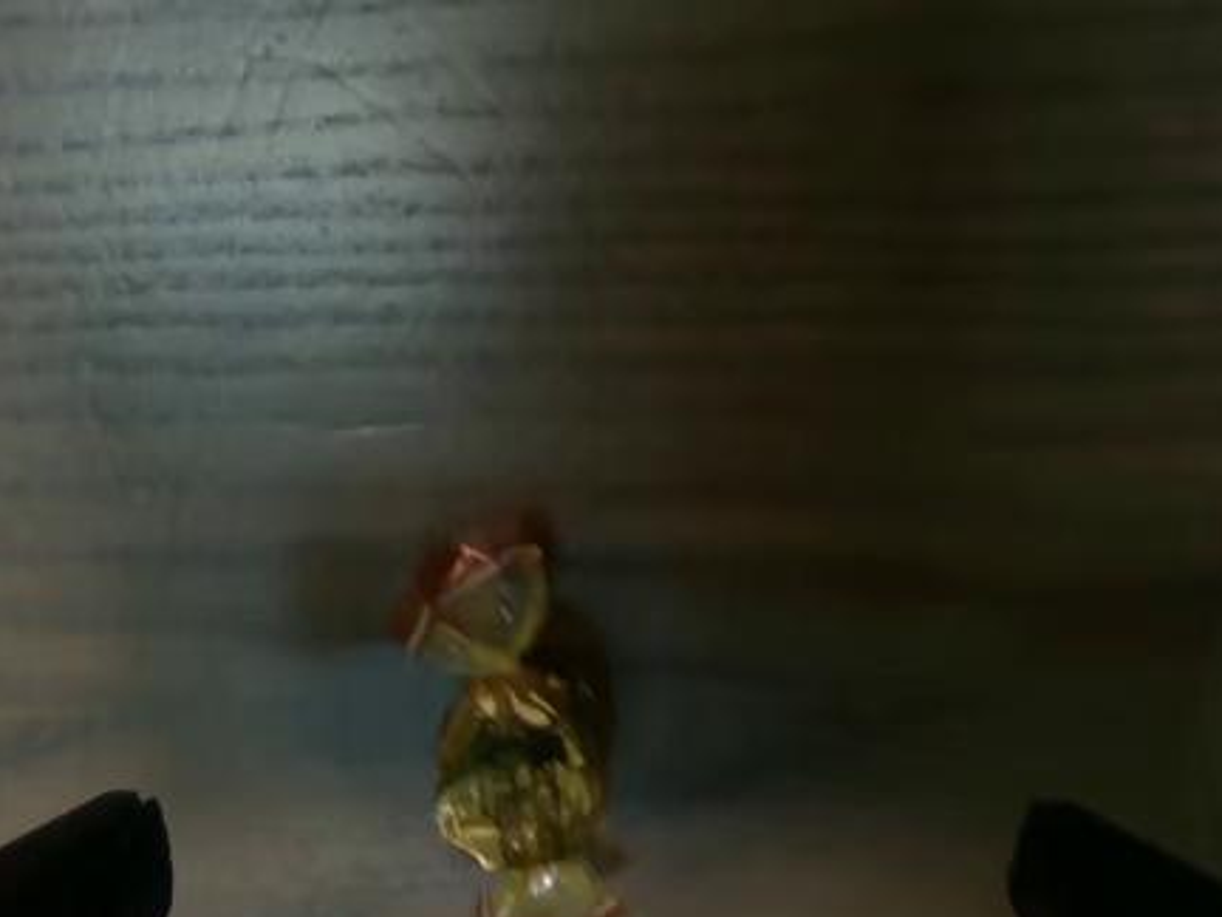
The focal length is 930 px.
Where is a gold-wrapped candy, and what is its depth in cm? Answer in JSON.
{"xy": [482, 621], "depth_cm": 10.7}
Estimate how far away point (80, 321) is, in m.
0.103
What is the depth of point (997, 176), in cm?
9.7
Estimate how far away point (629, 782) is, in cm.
12.2
